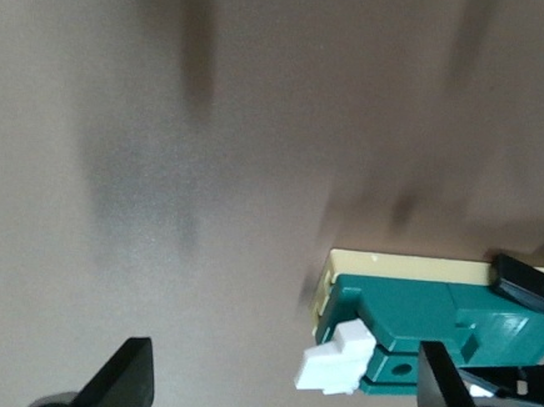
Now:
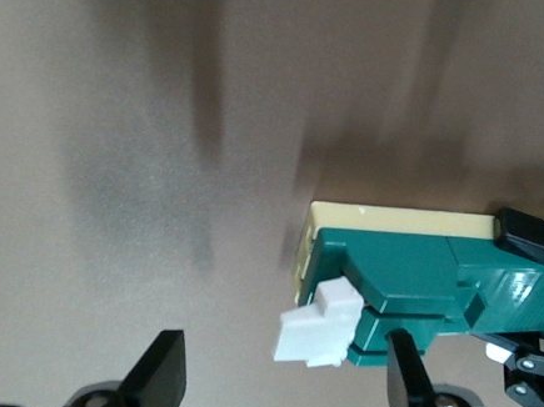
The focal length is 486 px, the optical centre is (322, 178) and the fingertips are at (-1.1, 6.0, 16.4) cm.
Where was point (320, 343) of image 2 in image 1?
[337, 375]
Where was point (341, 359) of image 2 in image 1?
[353, 389]
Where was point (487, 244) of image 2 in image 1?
[483, 289]
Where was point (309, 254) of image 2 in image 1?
[327, 295]
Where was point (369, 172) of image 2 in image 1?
[383, 225]
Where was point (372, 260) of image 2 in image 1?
[382, 304]
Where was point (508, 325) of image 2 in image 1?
[499, 360]
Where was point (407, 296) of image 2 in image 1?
[412, 337]
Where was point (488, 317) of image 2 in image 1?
[481, 354]
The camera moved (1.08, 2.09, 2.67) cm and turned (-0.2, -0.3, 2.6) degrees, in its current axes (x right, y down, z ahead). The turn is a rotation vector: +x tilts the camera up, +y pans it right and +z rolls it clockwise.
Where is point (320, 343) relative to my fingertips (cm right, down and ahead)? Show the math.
Match in image 1: (337, 375)
Lens distortion: small
Without the rotation = (337, 375) rotated by (0.2, 0.3, -2.6) degrees = (348, 372)
Disparity in y = 372 - 343 = 29 px
Pixels from centre = 372 - 178 = 194 px
Depth = (focal length * move down - pixels from centre * move ahead) / disparity = (486 * 2.09 - 194 * 2.67) / 29 = (1015.74 - 517.98) / 29 = 497.76 / 29 = 17.2 cm
Right of the camera = (x - centre x) * depth / focal length = (320 - 322) * 17.2 / 486 = -0.1 cm
Down from the camera = (y - centre y) * depth / focal length = (343 - 178) * 17.2 / 486 = 5.8 cm
Offset = (right, down, depth) - fingertips = (-0.1, 5.8, 17.2) - (-1.1, 6.0, 16.4) = (1.0, -0.2, 0.8) cm
Is that point where the fingertips would close? maybe
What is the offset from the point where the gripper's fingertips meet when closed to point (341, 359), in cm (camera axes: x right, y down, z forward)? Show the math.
Match in image 1: (353, 389)
Lens distortion: small
Without the rotation = (353, 389) rotated by (0.2, 0.3, -2.6) degrees = (365, 385)
Disparity in y = 385 - 359 = 26 px
Pixels from centre = 385 - 178 = 207 px
Depth = (focal length * move down - pixels from centre * move ahead) / disparity = (486 * 2.09 - 207 * 2.67) / 26 = (1015.74 - 552.69) / 26 = 463.05 / 26 = 17.8 cm
Right of the camera = (x - centre x) * depth / focal length = (341 - 322) * 17.8 / 486 = 0.7 cm
Down from the camera = (y - centre y) * depth / focal length = (359 - 178) * 17.8 / 486 = 6.6 cm
Offset = (right, down, depth) - fingertips = (0.7, 6.6, 17.8) - (-1.1, 6.0, 16.4) = (1.8, 0.6, 1.4) cm
Is that point where the fingertips would close? maybe
